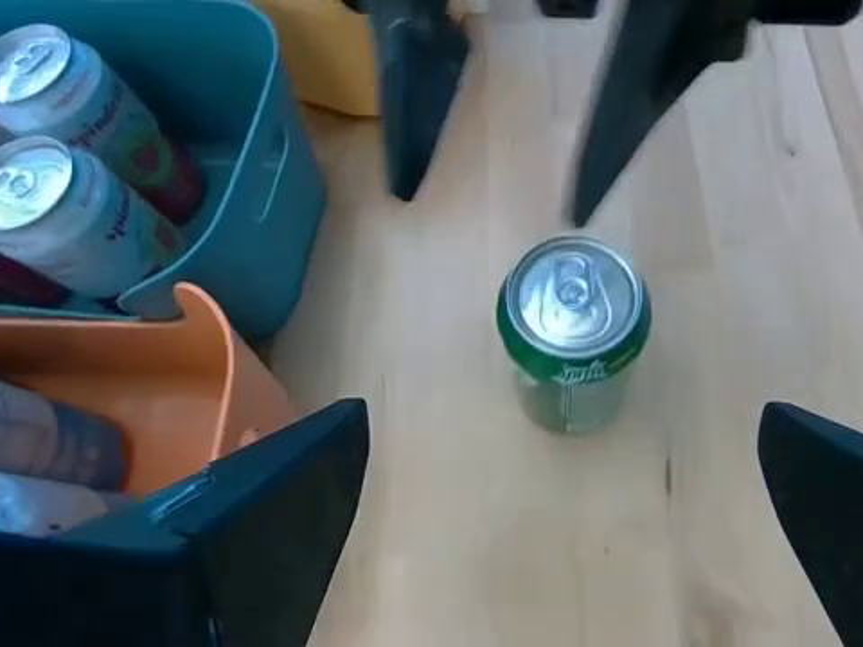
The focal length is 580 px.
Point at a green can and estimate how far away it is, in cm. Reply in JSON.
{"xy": [574, 313], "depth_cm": 23.2}
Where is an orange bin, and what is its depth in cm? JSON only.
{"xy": [171, 376], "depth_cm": 35.2}
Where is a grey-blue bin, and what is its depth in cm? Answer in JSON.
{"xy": [191, 51], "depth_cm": 36.0}
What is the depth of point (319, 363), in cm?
36.3
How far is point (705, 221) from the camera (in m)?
0.372
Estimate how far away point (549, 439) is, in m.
0.332
